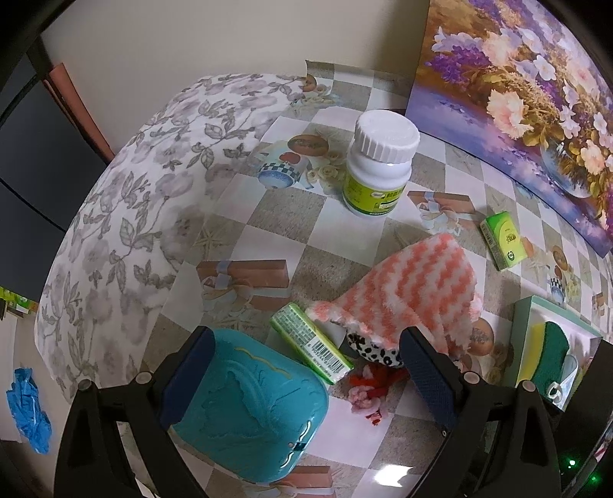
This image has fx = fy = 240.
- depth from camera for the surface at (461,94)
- 20.8 cm
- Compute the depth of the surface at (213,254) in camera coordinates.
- 22.9 cm
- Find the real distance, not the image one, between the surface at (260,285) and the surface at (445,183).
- 25.5 cm
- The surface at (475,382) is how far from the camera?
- 6.2 cm
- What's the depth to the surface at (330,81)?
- 31.2 cm
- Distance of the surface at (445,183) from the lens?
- 25.0 cm
